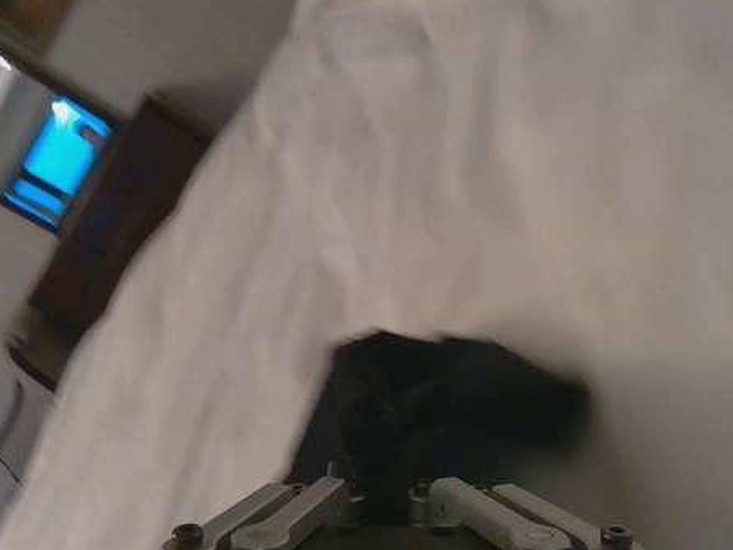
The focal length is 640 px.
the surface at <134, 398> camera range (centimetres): 71.7
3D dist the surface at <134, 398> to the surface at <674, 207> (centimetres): 64.6
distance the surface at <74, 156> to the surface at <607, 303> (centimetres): 355.7
